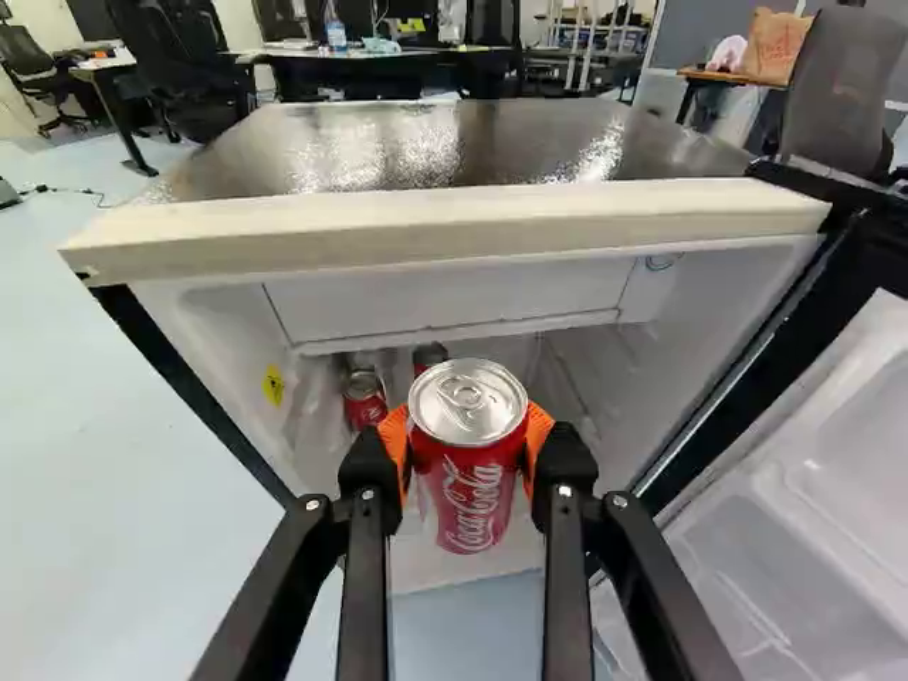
Prompt: How far would I have to move to get from the small fridge at (711, 322) to the can at (468, 403) in a straight line (inches)? Roughly is fine. Number only.
Response: 10

Prompt: Is the width of the can at (468, 403) above 1.2 inches?
Response: Yes

Prompt: What's the distance to the small fridge at (711, 322) from the camera position (inches)? Roughly is fine. Number only.
Response: 12

Prompt: From this vantage point, how far off is the can at (468, 403) (inches)? Roughly is fine. Number only.
Response: 6

